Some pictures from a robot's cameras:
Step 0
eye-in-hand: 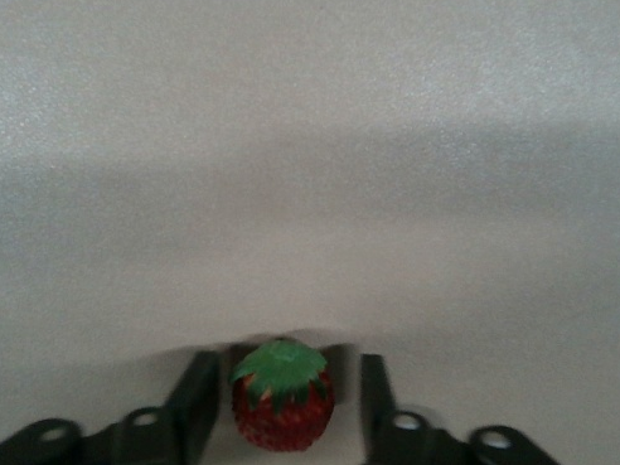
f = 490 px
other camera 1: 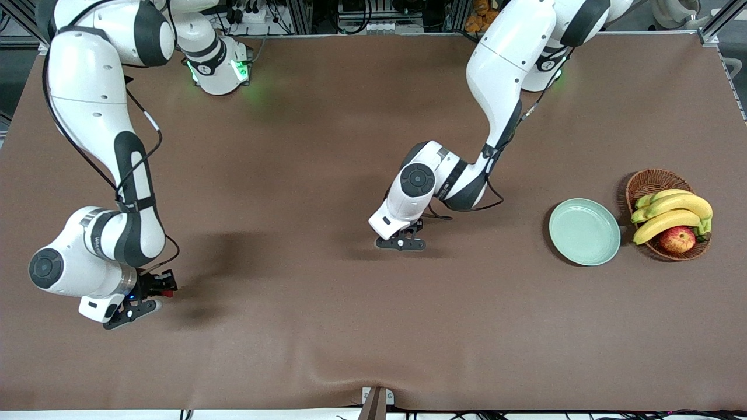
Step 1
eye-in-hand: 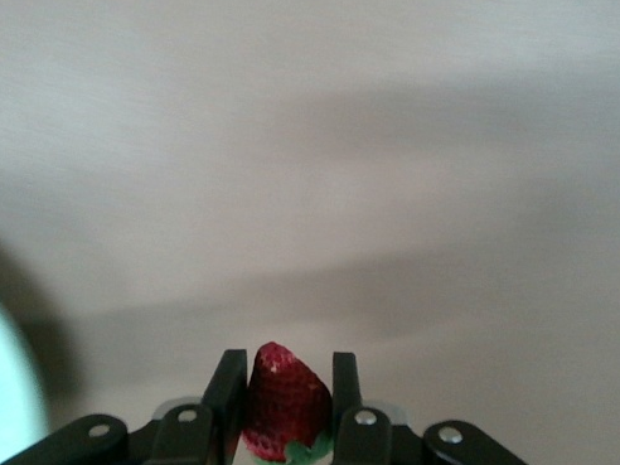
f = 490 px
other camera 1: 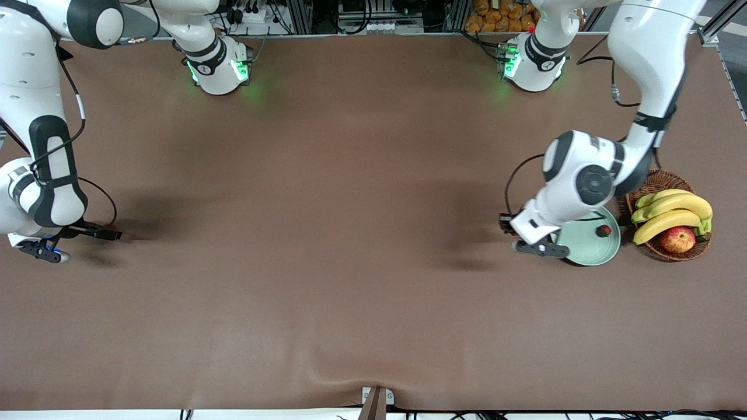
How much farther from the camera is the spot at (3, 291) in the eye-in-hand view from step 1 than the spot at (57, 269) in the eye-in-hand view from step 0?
8.5 cm
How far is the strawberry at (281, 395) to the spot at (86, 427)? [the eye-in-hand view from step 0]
6.8 cm
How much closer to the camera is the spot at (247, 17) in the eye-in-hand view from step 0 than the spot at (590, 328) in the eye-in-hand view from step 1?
11.4 cm
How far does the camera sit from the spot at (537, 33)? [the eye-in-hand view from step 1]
21.9 cm
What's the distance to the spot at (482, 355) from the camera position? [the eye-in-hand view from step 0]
16.9 cm
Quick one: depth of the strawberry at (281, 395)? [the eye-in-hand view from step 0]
14.1 cm
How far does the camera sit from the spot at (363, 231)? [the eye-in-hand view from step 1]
23.7 cm
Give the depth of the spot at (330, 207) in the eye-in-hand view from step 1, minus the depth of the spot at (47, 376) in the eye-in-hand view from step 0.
7.8 cm
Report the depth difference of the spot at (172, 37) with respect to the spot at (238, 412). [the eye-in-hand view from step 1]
6.4 cm
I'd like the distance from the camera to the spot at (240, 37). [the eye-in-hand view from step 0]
14.3 cm
